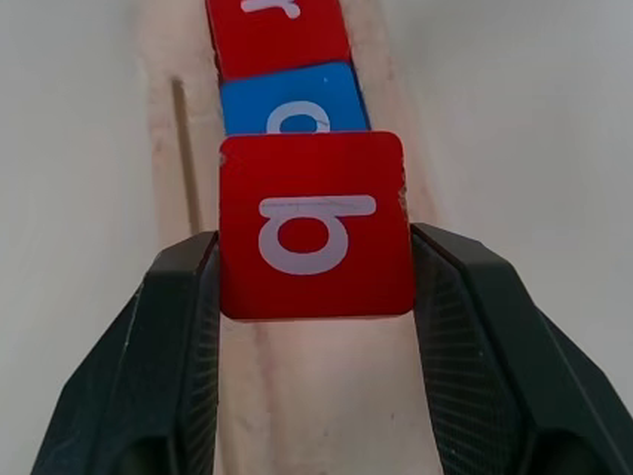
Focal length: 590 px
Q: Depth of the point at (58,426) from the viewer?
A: About 6.0 centimetres
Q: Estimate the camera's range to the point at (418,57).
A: About 14.3 centimetres
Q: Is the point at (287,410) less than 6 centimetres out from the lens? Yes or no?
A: No
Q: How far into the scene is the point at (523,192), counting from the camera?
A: About 13.5 centimetres
